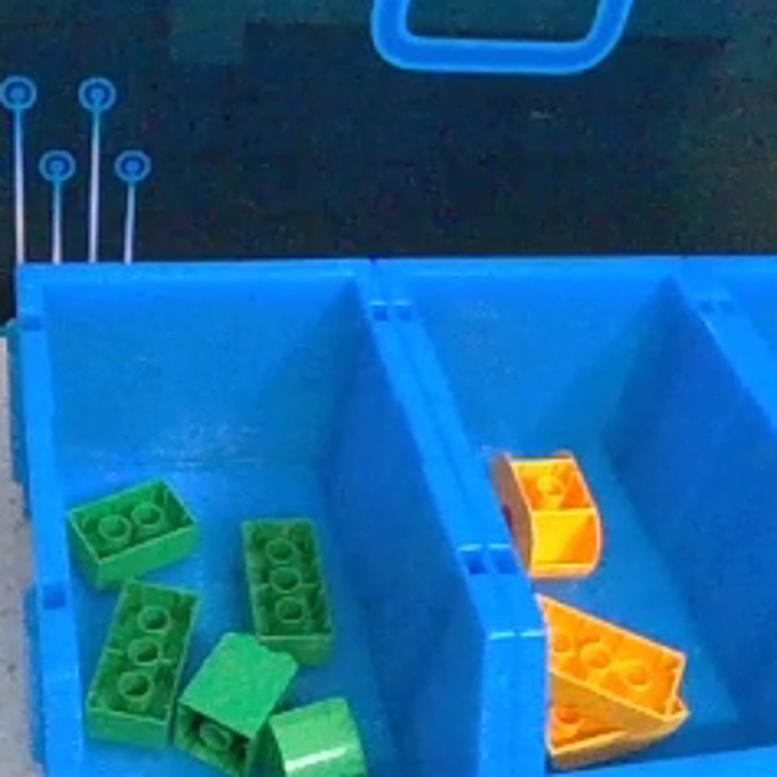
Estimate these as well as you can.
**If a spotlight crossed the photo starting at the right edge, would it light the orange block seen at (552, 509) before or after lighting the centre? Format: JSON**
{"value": "before"}

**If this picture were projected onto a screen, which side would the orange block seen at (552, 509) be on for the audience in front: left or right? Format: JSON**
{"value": "right"}

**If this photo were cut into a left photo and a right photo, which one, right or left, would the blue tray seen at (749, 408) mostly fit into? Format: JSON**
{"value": "right"}

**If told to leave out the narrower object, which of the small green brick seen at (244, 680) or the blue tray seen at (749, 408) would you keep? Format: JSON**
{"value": "the blue tray"}

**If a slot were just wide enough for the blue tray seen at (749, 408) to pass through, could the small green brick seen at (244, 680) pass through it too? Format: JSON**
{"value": "yes"}

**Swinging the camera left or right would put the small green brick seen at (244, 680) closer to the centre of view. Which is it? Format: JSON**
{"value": "left"}

